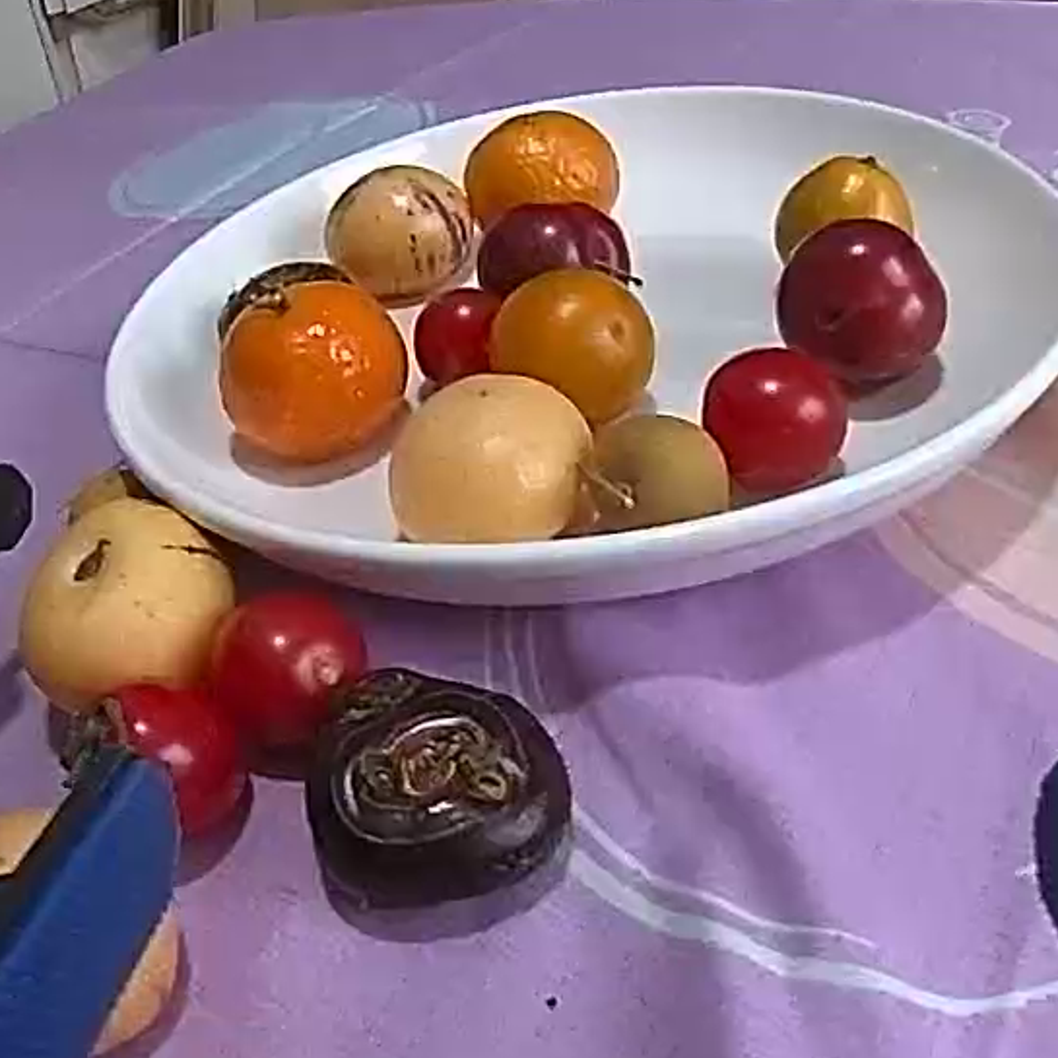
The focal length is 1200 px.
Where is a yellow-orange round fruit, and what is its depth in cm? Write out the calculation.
Pixel: (847, 185)
Edge pixels: (777, 215), (902, 190)
Apparent size = sqrt((902 - 777)^2 + (215 - 190)^2) = 127 px
Actual size: about 3.5 cm
Depth = focal length * actual size / apparent size = 1200 * 3.5 / 127 = 33.1 cm
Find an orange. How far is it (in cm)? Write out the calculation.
Pixel: (307, 369)
Edge pixels: (220, 371), (406, 371)
Apparent size = 406 - 220 = 186 px
Actual size: about 4.5 cm
Depth = focal length * actual size / apparent size = 1200 * 4.5 / 186 = 29.0 cm
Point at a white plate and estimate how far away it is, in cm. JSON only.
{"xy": [707, 160], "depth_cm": 39.5}
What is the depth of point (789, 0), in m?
0.67
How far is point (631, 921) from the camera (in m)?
0.18
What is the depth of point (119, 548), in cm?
22.0
